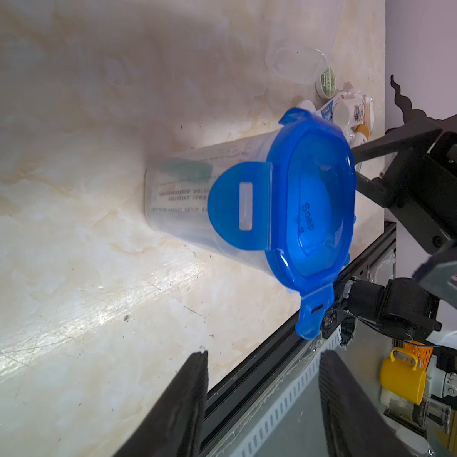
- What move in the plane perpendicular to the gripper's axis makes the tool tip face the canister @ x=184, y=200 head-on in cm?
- Left 5 cm / up 3 cm
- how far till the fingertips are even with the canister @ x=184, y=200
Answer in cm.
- 9 cm
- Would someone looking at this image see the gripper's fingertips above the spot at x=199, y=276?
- No
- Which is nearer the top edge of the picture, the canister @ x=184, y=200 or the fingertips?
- The canister @ x=184, y=200
